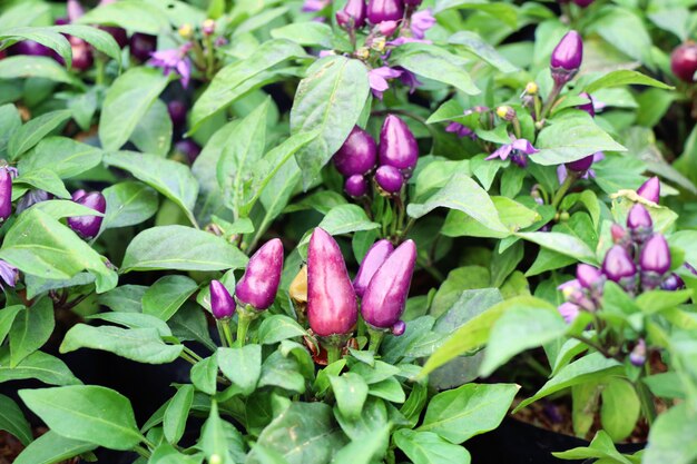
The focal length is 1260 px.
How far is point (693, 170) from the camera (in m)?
0.639
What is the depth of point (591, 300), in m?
0.412
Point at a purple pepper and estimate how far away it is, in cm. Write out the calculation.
Location: (329, 288)
Edges: (318, 227), (336, 334)
Span in the image = √((336 - 318)² + (334 - 227)²) = 109 px
True span ≈ 3.9 cm
Distance from the camera = focal length × true span / span in the image = 1260 × 3.9 / 109 = 45.1 cm
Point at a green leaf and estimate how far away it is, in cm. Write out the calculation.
Location: (327, 109)
Edges: (303, 183), (345, 58)
Span in the image = √((345 - 303)² + (183 - 58)²) = 132 px
True span ≈ 5.3 cm
Distance from the camera = focal length × true span / span in the image = 1260 × 5.3 / 132 = 50.6 cm
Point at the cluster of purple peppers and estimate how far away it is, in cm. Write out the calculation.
Location: (626, 266)
Edges: (570, 322), (659, 184)
Span in the image = √((659 - 570)² + (322 - 184)²) = 164 px
True span ≈ 5.3 cm
Distance from the camera = focal length × true span / span in the image = 1260 × 5.3 / 164 = 40.7 cm
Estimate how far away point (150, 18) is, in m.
0.613
